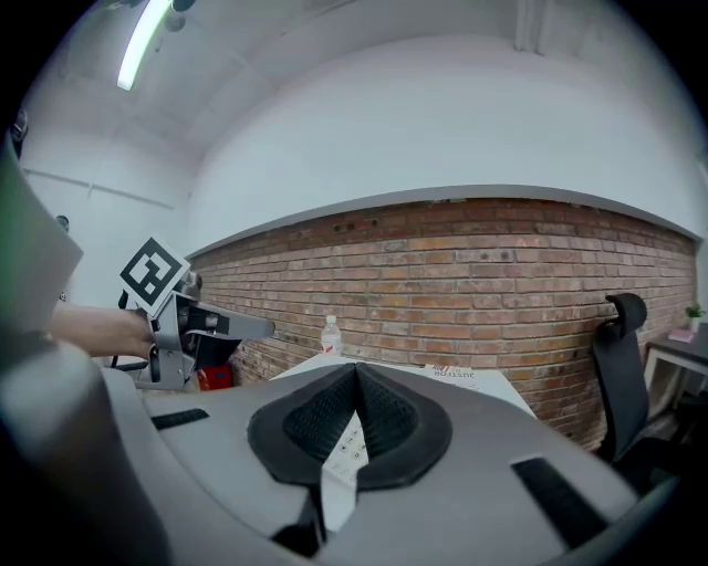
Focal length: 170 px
1. Can you tell how far the spot at column 486, row 353 is from the camera?
Approximately 52.8 cm.
2. Say how far the spot at column 467, row 268 is from the spot at column 392, row 219.
It's about 37.4 cm.
3. How long would a straight line from the spot at column 486, row 353 to the spot at column 480, row 208 be?
58.2 cm or so.
4. From this vantage point, how far off is the spot at column 210, row 189?
I'd say 128.8 cm.
5. Which sits in front relative to the camera, the spot at column 343, row 355 or the spot at column 467, row 268?
I'd say the spot at column 467, row 268.
6. Which is the closer of the two, the spot at column 480, row 208 or the spot at column 289, row 228?
Should be the spot at column 480, row 208.
